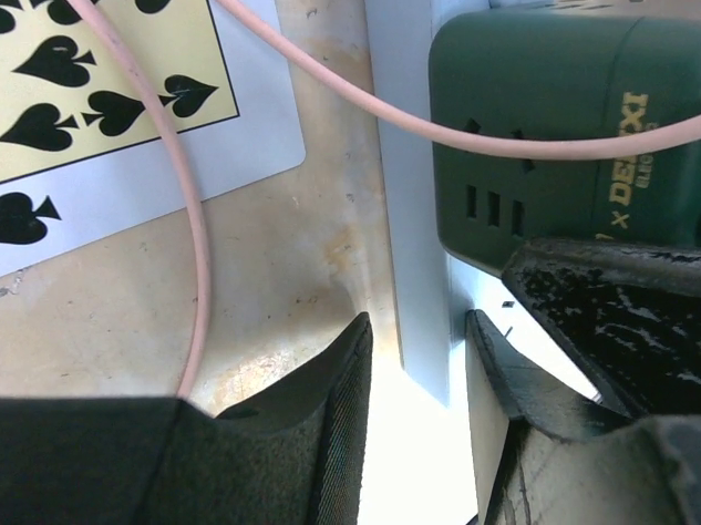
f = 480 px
After a left-right flip of the image, is the strip at column 412, row 214 to the right or left of the cube at column 584, row 115?
Answer: right
Would nudging the cube at column 584, row 115 leftward in the camera's view give it more room from the strip at column 412, row 214?
Answer: no
If the only one of the cube at column 584, row 115 and the strip at column 412, row 214 left unmoved is the one nearest the lens, is the strip at column 412, row 214 left unmoved?
Answer: no
